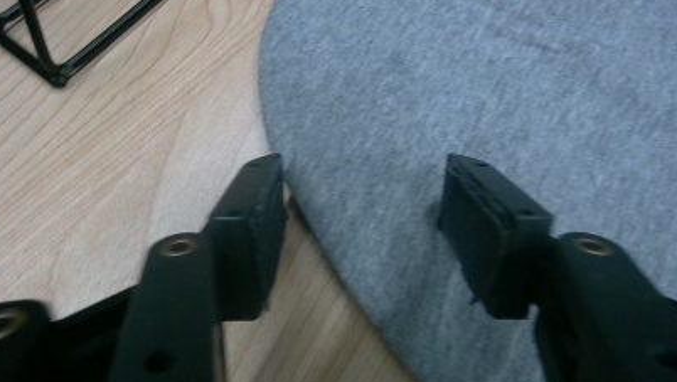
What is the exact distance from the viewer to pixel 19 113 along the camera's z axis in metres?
0.118

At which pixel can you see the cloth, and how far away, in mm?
(489,90), 111 mm

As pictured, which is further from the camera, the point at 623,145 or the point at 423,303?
the point at 623,145

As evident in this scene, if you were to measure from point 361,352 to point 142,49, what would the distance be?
0.123m

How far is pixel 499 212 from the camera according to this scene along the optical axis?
0.237ft

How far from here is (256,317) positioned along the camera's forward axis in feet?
0.244

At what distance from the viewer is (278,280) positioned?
0.336 ft

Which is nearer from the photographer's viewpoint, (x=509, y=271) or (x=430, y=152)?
(x=509, y=271)

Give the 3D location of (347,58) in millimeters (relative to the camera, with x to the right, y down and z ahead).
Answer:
(3, -41, 114)

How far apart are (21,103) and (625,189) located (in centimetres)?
19.4

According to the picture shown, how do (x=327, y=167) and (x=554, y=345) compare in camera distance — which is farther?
(x=327, y=167)

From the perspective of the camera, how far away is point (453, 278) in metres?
0.092

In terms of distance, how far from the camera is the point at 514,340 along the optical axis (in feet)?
0.286

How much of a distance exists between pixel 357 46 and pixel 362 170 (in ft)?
0.140

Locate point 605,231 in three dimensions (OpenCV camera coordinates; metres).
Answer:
(0.075, 0.011, 0.102)

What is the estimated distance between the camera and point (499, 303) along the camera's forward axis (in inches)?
2.87

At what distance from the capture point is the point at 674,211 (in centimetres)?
10.6

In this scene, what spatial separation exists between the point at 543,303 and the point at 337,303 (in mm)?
51
